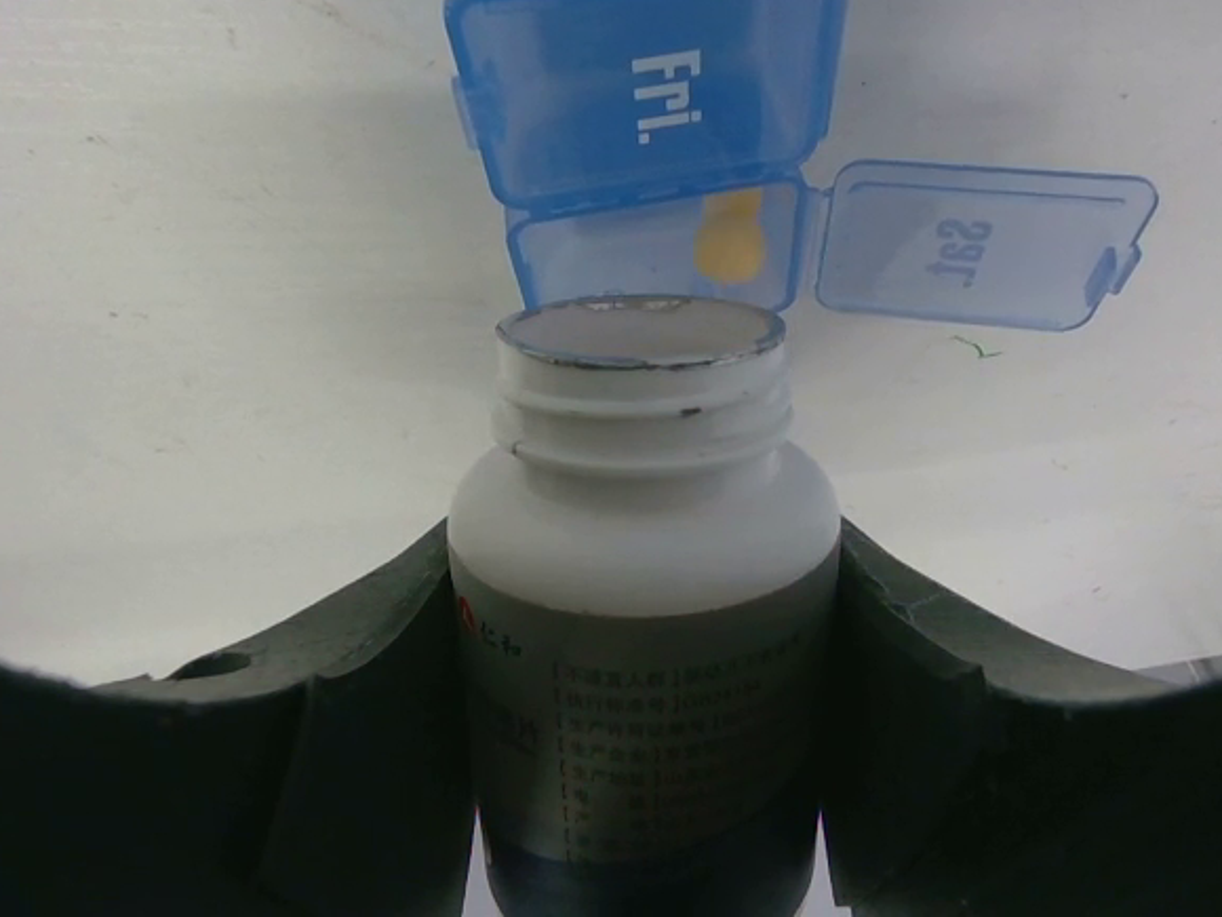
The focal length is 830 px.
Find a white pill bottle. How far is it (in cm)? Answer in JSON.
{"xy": [643, 532], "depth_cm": 8.7}
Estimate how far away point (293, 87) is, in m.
0.102
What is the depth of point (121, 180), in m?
0.108
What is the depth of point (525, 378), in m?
0.088
